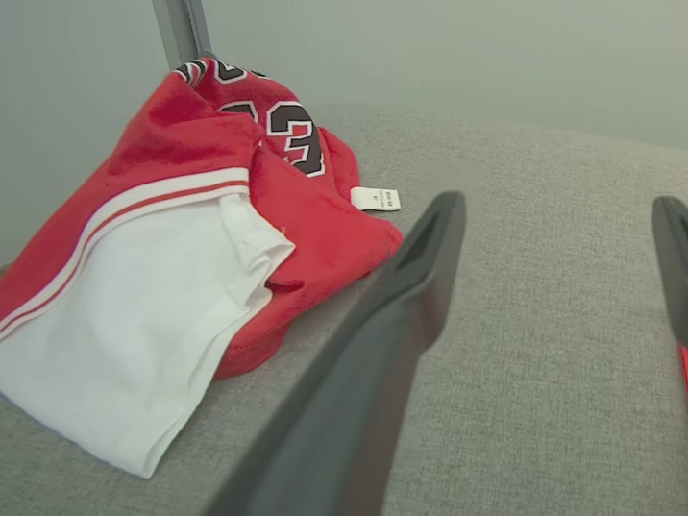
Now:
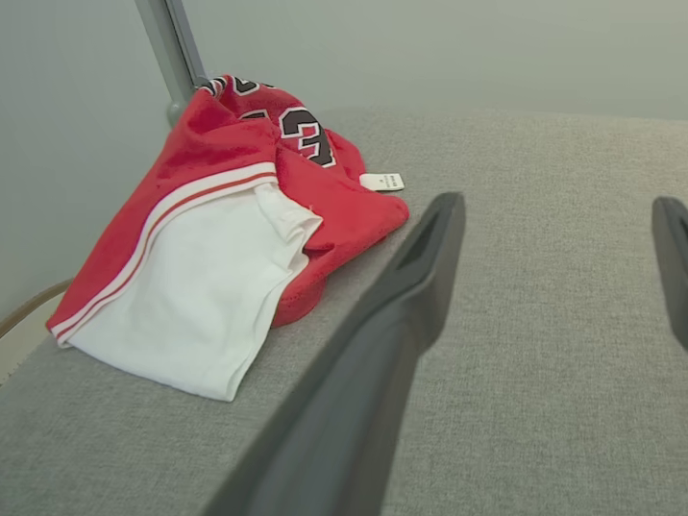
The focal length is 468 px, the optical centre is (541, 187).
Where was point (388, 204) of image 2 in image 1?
[378, 230]
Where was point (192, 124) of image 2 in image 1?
[155, 114]
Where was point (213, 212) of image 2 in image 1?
[165, 224]
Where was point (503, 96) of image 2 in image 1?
[520, 106]
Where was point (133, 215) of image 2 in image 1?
[72, 217]
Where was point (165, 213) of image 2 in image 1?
[109, 219]
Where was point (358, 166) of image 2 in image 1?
[352, 177]
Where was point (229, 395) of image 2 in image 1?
[146, 470]
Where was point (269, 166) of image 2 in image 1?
[241, 173]
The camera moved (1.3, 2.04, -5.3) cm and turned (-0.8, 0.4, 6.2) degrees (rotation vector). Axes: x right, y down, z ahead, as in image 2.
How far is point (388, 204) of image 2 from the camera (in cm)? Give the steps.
Match in image 1: (378, 230)
Lens distortion: small
Corrected for the turn = (378, 230) rotated by (0.8, -0.4, -6.2) degrees = (380, 241)
Disparity in y = 241 - 204 = 37 px
Pixels from centre = 241 - 187 = 54 px
Depth = (focal length * move down - pixels from centre * move ahead) / disparity = (468 * 2.04 - 54 * (-5.3)) / 37 = (954.72 - (-286.2)) / 37 = 1240.92 / 37 = 33.5 cm
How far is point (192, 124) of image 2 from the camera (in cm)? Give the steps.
Match in image 1: (155, 114)
Lens distortion: too large to triangulate
Depth: about 29.3 cm
